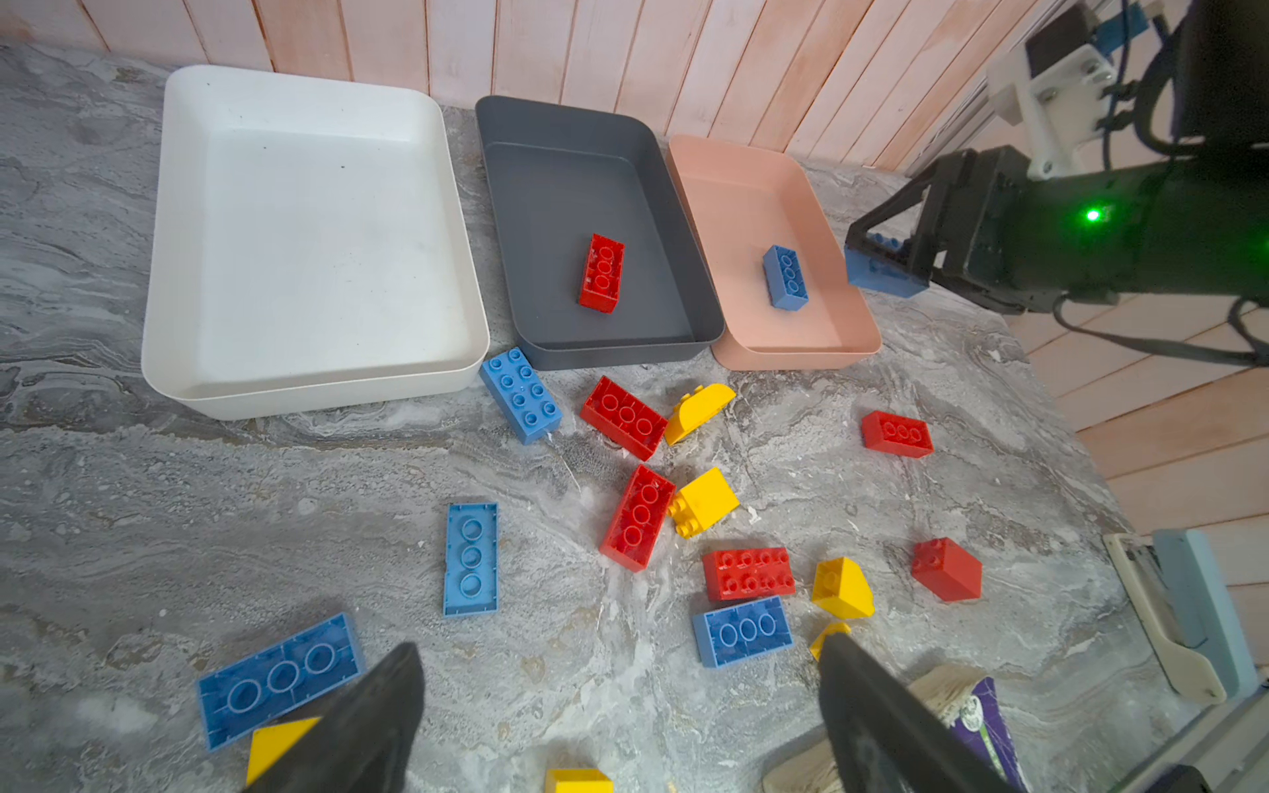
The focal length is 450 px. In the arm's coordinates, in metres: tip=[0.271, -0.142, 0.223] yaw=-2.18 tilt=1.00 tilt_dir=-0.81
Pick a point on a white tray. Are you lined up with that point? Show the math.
White tray: pixel (309, 226)
Spot straight below the gripper: (515, 673)
Gap right in the image ≈ -0.191 m
Gap up in the image ≈ 0.290 m
Image right, in the arm's axes = (cos(yaw), sin(yaw)) = (cos(-2.18), sin(-2.18)) = (-0.572, -0.820)
Image up, in the arm's axes = (-sin(yaw), cos(yaw)) = (0.820, -0.572)
Move = gap right * image right + gap up * image up = -0.191 * (-0.572, -0.820) + 0.290 * (0.820, -0.572) = (0.347, -0.009) m
New position = tip + move = (0.271, -0.142) + (0.347, -0.009) = (0.618, -0.151) m
Length of the move = sqrt(0.347^2 + (-0.009)^2) = 0.347 m
Lined up (within 0.02 m)? 0.347 >= 0.02, so no
